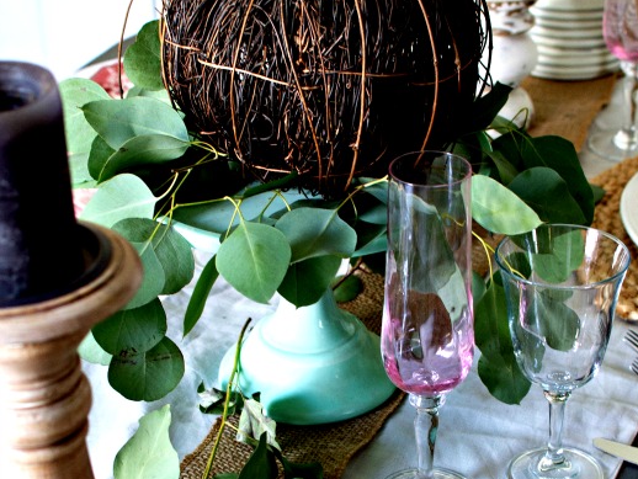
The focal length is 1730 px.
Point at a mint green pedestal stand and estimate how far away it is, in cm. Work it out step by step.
Location: (310, 365)
Edge pixels: (226, 355), (386, 373)
Span in pixels = sqrt((386 - 226)^2 + (373 - 355)^2) = 161 px
Actual span ≈ 12.0 cm
Distance from the camera = focal length * actual span / span in pixels = 1730 * 12.0 / 161 = 128.9 cm
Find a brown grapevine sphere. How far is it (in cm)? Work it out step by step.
Location: (324, 31)
Edge pixels: (164, 56), (487, 11)
Span in pixels = sqrt((487 - 164)^2 + (56 - 11)^2) = 326 px
Actual span ≈ 22.2 cm
Distance from the camera = focal length * actual span / span in pixels = 1730 * 22.2 / 326 = 117.8 cm
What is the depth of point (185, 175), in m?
1.23
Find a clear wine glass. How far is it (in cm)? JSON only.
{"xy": [429, 326], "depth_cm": 112.6}
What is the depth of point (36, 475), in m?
0.91
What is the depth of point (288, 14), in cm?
115.4
